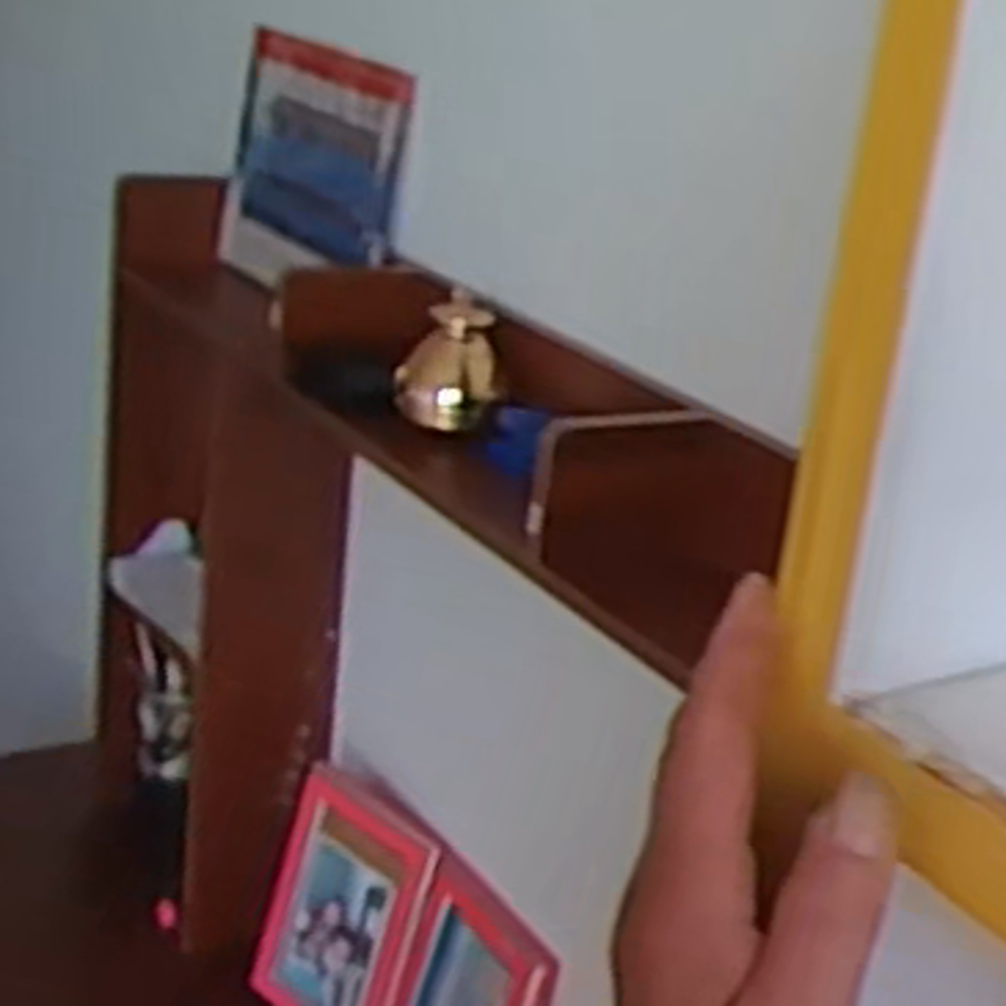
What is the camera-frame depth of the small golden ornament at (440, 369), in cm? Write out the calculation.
Edges: (455, 288), (455, 433)
Physical span across the view ≈ 9.2 cm
Apparent span = 433 - 288 = 145 px
Focal length ≈ 1610 px
Distance from the camera = focal length * physical span / apparent span = 1610 * 9.2 / 145 = 102.2 cm
